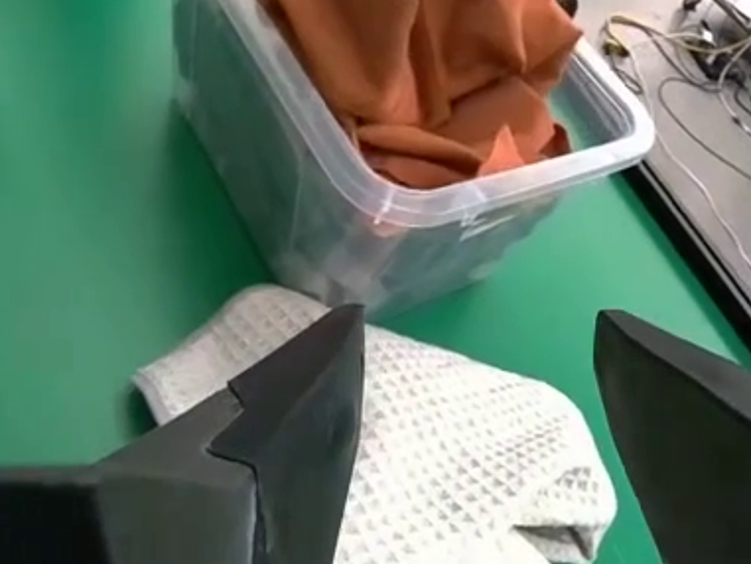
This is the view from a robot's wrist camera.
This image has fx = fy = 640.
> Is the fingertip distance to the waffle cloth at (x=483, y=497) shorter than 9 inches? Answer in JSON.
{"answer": true}
